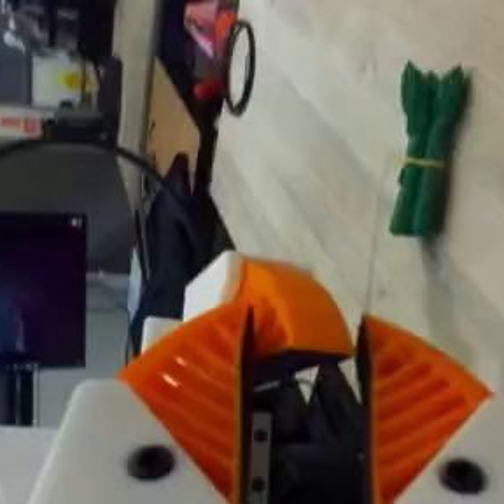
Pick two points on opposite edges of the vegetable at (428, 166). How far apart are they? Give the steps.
Physical size ~ 9.4 cm
Endpoints: (423, 239), (436, 73)
Size in the image = sqrt((436 - 423)**2 + (239 - 73)**2) = 167 px
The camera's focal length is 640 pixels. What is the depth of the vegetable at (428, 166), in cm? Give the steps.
Depth = focal length * physical size / size in the image = 640 * 9.4 / 167 = 36.0 cm
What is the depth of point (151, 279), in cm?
109.6
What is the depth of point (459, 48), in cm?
36.7
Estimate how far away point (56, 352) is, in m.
2.00
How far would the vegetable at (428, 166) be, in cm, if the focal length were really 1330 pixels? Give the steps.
Depth = focal length * physical size / size in the image = 1330 * 9.4 / 167 = 74.9 cm
